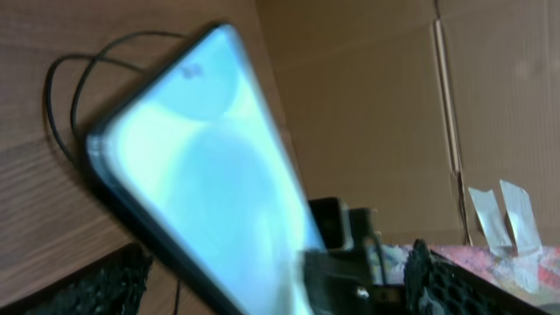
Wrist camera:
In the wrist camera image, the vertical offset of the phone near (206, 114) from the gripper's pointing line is 48 mm up.
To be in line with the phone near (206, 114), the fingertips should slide 20 mm left.
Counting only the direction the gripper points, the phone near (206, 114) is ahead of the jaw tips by 6 mm.
